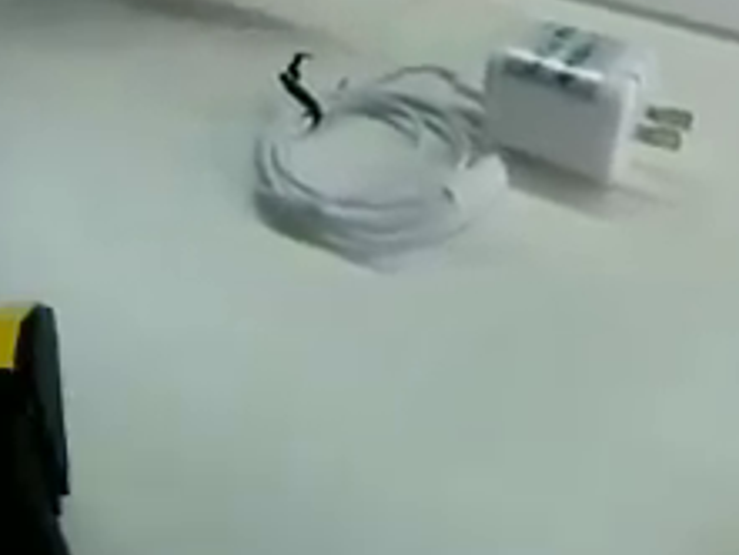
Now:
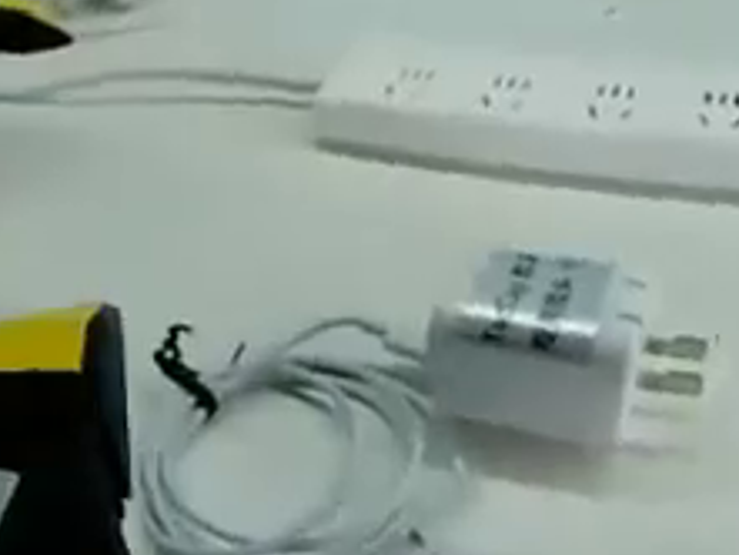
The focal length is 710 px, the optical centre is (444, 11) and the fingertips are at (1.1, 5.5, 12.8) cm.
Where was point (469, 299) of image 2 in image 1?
[516, 46]
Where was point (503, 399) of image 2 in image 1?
[534, 131]
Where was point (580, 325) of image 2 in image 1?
[591, 73]
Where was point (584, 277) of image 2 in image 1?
[604, 45]
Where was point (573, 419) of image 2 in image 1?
[584, 152]
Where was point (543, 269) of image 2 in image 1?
[577, 36]
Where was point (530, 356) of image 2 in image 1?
[553, 91]
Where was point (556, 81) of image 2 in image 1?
out of view
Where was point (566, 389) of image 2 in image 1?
[578, 125]
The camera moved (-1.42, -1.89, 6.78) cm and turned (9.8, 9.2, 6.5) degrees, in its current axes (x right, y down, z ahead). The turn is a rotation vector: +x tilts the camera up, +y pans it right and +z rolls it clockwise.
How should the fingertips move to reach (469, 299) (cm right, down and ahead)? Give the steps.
Same point in image 1: (516, 46)
Lens distortion: too large to triangulate
Depth ≈ 15.7 cm
Right of the camera ≈ 0.6 cm
Down from the camera ≈ 6.8 cm
Offset = (right, down, depth) − fingertips = (0.6, 6.8, 15.7) − (1.1, 5.5, 12.8) = (-0.5, 1.3, 2.9) cm
Between the fingers? no
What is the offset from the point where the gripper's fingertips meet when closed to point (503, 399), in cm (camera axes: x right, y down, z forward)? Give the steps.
Same point in image 1: (534, 131)
Lens distortion: too large to triangulate
Depth ≈ 14.9 cm
Right of the camera ≈ 1.4 cm
Down from the camera ≈ 9.2 cm
Offset = (right, down, depth) − fingertips = (1.4, 9.2, 14.9) − (1.1, 5.5, 12.8) = (0.3, 3.7, 2.1) cm
Between the fingers? no
